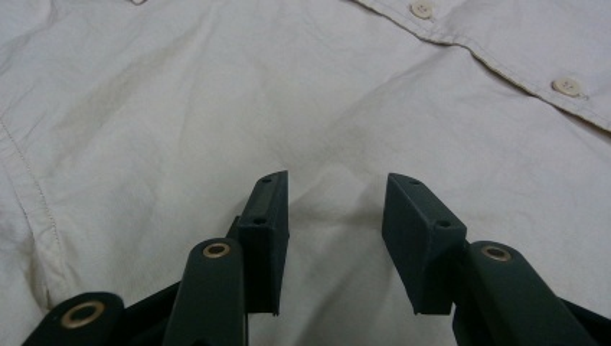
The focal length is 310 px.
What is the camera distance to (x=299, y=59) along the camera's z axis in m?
0.145

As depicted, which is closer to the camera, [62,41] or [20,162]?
[20,162]

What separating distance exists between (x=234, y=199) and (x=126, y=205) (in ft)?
0.123

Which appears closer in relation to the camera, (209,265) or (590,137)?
(209,265)

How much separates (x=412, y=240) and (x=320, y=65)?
0.098 metres

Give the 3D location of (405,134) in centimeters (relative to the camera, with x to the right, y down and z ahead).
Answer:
(4.1, -1.5, 12.5)

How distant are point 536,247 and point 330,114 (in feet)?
0.289

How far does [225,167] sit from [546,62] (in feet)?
0.498

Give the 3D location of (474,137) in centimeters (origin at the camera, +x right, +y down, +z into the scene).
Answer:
(6.9, -1.4, 12.5)

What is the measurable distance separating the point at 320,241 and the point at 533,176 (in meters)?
0.085

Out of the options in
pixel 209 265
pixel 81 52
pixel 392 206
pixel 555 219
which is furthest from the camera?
pixel 81 52

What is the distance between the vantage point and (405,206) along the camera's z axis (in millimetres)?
77

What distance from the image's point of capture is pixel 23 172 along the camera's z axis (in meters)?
0.111

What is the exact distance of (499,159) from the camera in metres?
0.120

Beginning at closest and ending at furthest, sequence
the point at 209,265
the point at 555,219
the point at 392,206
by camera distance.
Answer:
the point at 209,265
the point at 392,206
the point at 555,219

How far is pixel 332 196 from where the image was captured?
0.375 feet

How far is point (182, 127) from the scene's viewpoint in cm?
12.8

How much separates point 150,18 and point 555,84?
0.194 meters

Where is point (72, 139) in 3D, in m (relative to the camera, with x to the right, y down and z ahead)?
(-0.089, -0.013, 0.120)

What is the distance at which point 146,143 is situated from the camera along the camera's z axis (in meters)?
0.123

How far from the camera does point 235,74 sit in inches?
5.55

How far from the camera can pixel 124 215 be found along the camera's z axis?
107 millimetres

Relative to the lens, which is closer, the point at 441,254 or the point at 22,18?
the point at 441,254
